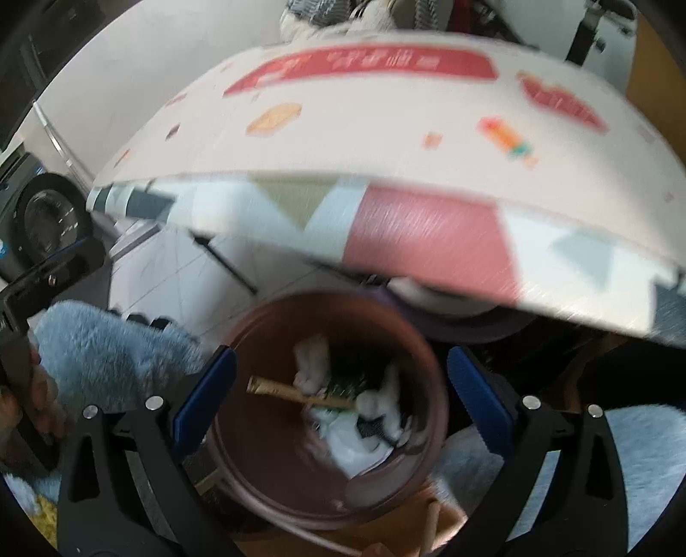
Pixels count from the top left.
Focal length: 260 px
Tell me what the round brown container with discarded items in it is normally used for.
Holding rubbish
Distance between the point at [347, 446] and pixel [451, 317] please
I'd say 25 cm.
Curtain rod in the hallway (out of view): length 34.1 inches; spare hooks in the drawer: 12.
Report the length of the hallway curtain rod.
34.1 inches
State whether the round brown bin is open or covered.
The round brown bin is open at the top.
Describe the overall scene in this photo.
A wrist or hand-held camera looks down past black gripper jaws with blue pads into a brown bin holding some white and green rubbish. Above the bin is a pale surface with colourful printed patterns and a red, white and grey edge. A tiled floor and a front-loading machine with a round door are visible on the left, and fuzzy blue fabric appears on both sides.
